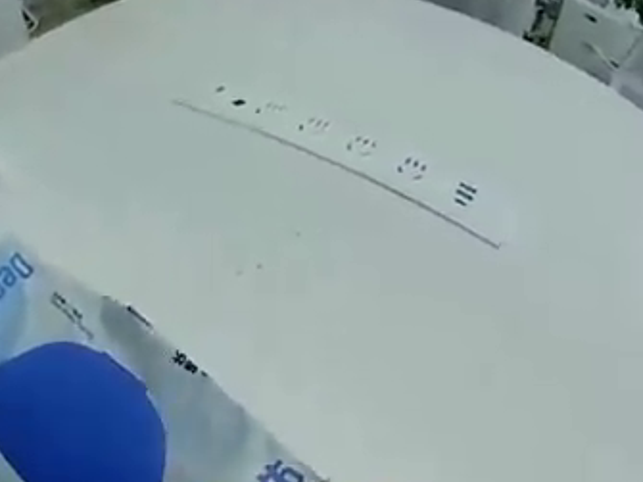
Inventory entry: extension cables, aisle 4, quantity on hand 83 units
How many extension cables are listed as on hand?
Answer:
There are 83 units of extension cables on hand.
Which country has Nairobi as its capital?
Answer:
Kenya
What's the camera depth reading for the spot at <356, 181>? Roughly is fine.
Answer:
28 cm
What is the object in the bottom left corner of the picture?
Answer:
A blue and white plastic packet
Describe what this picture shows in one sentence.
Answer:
A white surface holds what looks like a white power strip with rows of dark slots, and a shiny printed packet lies in the near corner.
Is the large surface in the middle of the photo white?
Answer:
Yes, the large surface is white.
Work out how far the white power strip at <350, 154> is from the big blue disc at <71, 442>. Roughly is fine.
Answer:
26 cm
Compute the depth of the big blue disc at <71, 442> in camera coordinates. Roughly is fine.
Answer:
13 cm
